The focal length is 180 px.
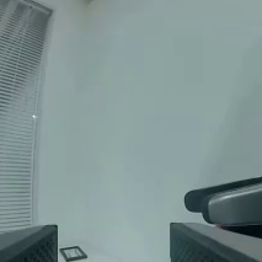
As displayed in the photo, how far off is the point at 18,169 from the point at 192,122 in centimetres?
93.3

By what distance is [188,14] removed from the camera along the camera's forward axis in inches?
32.05

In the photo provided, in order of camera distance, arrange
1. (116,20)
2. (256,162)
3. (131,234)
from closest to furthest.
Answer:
1. (256,162)
2. (131,234)
3. (116,20)

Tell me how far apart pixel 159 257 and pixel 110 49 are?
47.60 inches

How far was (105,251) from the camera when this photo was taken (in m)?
0.940

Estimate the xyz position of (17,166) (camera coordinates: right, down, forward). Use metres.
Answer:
(-0.633, 0.199, 0.929)

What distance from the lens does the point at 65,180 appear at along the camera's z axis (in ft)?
3.621

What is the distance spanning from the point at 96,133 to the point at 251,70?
33.86 inches

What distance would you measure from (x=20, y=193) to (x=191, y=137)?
936 millimetres

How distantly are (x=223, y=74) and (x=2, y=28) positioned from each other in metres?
1.281

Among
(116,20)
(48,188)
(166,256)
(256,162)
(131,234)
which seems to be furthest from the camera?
(116,20)

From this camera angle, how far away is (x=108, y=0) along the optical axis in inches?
50.37

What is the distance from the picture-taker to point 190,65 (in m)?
0.779

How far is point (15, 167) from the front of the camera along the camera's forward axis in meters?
0.918

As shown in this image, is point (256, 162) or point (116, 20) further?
point (116, 20)

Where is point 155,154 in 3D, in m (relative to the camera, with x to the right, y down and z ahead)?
(0.111, 0.106, 0.829)

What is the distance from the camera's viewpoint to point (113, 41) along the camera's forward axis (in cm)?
114.8

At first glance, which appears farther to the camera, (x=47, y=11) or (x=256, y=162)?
(x=47, y=11)

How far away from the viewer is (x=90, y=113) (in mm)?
1180

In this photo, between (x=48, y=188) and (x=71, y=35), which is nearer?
(x=48, y=188)

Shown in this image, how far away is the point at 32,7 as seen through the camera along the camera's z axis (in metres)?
1.119

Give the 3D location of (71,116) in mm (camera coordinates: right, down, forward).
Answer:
(-398, -101, 1215)

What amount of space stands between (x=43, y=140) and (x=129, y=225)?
0.690 m
